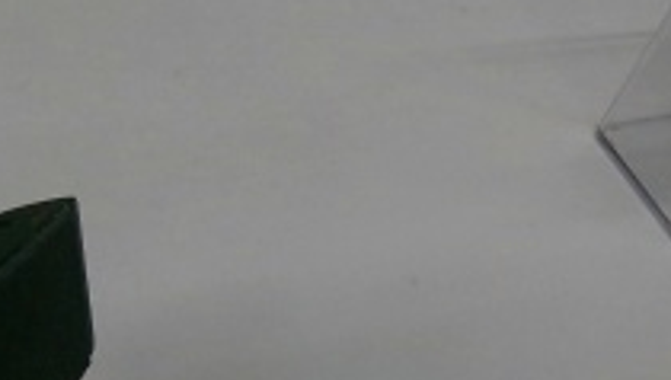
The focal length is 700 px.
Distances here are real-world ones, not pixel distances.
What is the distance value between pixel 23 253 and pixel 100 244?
4.37 inches

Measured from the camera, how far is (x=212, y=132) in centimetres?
22.0

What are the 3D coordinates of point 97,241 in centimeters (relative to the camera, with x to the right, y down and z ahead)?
(-6.4, 1.4, 18.7)

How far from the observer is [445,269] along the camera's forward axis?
200 millimetres

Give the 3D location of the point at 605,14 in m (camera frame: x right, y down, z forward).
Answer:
(0.119, -0.077, 0.307)

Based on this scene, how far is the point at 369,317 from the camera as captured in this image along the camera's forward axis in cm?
18.5

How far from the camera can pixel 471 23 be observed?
0.933 feet

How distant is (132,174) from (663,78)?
166 millimetres

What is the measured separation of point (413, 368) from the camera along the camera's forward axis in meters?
0.18

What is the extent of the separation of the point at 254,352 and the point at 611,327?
0.10 metres

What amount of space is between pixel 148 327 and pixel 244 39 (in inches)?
4.71

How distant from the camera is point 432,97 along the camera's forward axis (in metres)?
0.25

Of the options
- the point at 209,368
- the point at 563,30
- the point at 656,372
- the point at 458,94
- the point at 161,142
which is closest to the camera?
the point at 209,368

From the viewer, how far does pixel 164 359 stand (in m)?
0.17

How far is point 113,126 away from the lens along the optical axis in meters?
0.21

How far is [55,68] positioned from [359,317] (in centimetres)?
12.8

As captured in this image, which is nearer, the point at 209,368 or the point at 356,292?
the point at 209,368

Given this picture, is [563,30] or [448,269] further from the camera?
[563,30]

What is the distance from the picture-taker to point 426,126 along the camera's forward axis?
239 mm

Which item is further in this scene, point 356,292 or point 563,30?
point 563,30

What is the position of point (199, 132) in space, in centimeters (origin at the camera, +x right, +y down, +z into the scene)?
(-4.2, -1.8, 21.9)

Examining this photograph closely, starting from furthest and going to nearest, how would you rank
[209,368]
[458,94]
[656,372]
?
[458,94] → [656,372] → [209,368]

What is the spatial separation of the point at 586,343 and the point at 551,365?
0.01 m
